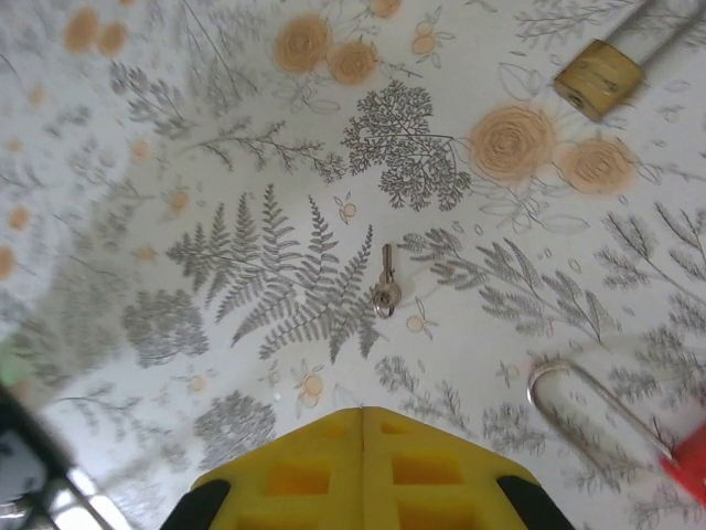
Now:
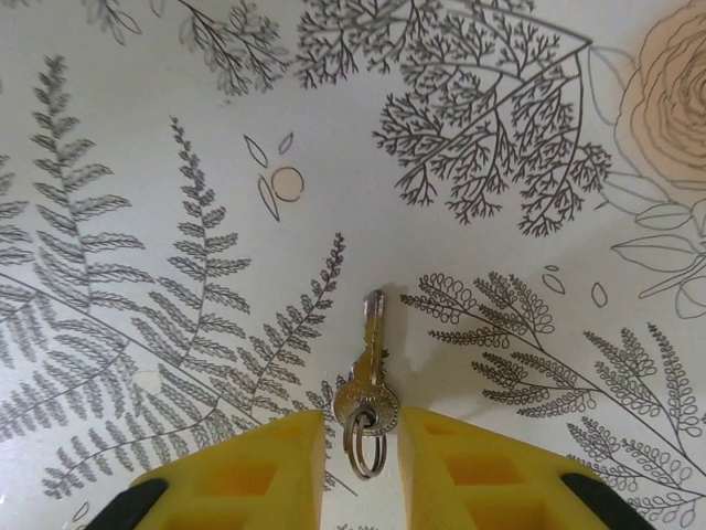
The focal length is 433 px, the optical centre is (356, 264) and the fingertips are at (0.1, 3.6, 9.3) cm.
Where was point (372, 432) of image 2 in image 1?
[388, 305]
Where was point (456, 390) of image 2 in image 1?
[425, 282]
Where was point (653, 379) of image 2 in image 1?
[513, 263]
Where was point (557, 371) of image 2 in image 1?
[468, 266]
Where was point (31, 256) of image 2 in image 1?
[259, 255]
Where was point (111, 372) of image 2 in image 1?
[287, 297]
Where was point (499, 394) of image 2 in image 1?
[444, 281]
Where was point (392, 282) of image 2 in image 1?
[392, 240]
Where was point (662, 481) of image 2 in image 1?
[531, 314]
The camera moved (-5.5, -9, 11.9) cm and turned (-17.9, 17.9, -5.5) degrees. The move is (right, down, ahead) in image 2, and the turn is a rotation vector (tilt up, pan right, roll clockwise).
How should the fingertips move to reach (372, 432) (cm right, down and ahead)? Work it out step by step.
Match in image 1: (388, 305)
Lens distortion: small
With the camera's turn undone = (388, 305) rotated by (17.9, -17.9, 5.5) degrees = (251, 163)
Disparity in y = 163 - 432 = -269 px
Pixels from centre = 163 - 264 = -101 px
Depth = (focal length * move down - pixels from centre * move ahead) / disparity = (433 * (-9) - (-101) * 11.9) / (-269) = (-3897 - (-1201.9)) / (-269) = -2695.1 / (-269) = 10.0 cm
Right of the camera = (x - centre x) * depth / focal length = (372 - 356) * 10.0 / 433 = 0.4 cm
Down from the camera = (y - centre y) * depth / focal length = (432 - 264) * 10.0 / 433 = 3.9 cm
Offset = (right, down, depth) - fingertips = (0.4, 3.9, 10.0) - (0.1, 3.6, 9.3) = (0.3, 0.3, 0.7) cm
Is that point where the fingertips would close? yes
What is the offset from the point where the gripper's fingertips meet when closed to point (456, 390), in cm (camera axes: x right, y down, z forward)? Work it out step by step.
Match in image 1: (425, 282)
Lens distortion: small
With the camera's turn undone = (425, 282) rotated by (17.9, -17.9, 5.5) degrees = (292, 143)
Disparity in y = 143 - 390 = -247 px
Pixels from centre = 143 - 264 = -121 px
Depth = (focal length * move down - pixels from centre * move ahead) / disparity = (433 * (-9) - (-121) * 11.9) / (-247) = (-3897 - (-1439.9)) / (-247) = -2457.1 / (-247) = 9.9 cm
Right of the camera = (x - centre x) * depth / focal length = (456 - 356) * 9.9 / 433 = 2.3 cm
Down from the camera = (y - centre y) * depth / focal length = (390 - 264) * 9.9 / 433 = 2.9 cm
Offset = (right, down, depth) - fingertips = (2.3, 2.9, 9.9) - (0.1, 3.6, 9.3) = (2.2, -0.7, 0.6) cm
Is that point where the fingertips would close? maybe
